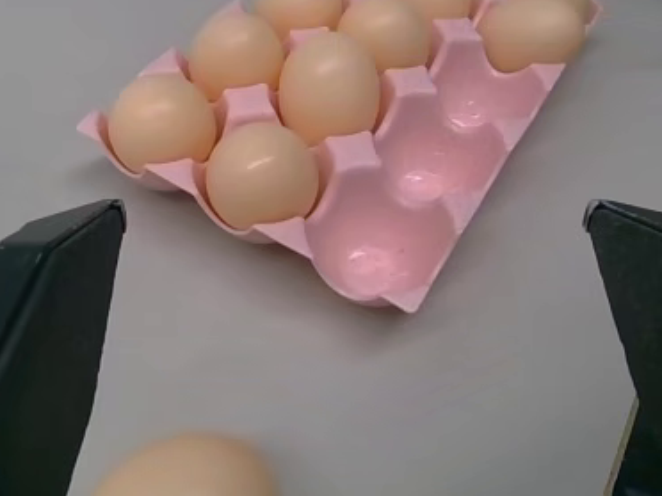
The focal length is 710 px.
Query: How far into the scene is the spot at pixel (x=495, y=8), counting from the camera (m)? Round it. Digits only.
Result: 0.30
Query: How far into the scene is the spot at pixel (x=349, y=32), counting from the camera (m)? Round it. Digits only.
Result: 0.27
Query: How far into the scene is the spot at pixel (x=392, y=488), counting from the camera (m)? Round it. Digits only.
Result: 0.20
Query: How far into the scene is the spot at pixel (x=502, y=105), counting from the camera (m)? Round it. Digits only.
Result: 0.29
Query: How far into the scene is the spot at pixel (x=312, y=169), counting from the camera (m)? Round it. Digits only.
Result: 0.23
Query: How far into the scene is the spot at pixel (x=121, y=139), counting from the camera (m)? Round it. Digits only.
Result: 0.23
